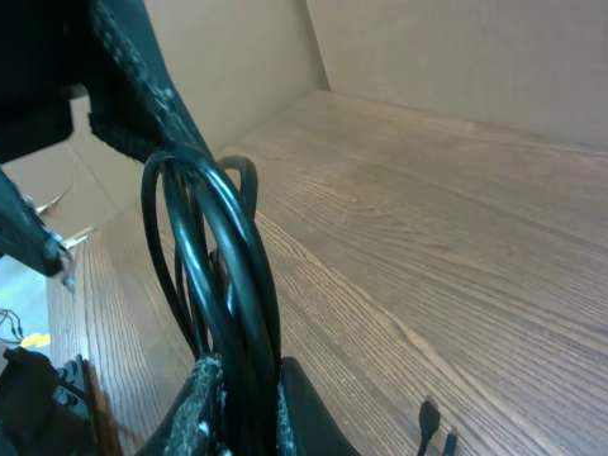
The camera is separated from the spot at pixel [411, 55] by 77.7 centimeters.
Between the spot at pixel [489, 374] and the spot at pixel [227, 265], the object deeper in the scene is the spot at pixel [489, 374].
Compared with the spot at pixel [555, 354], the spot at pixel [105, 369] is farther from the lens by 16.2 centimeters.
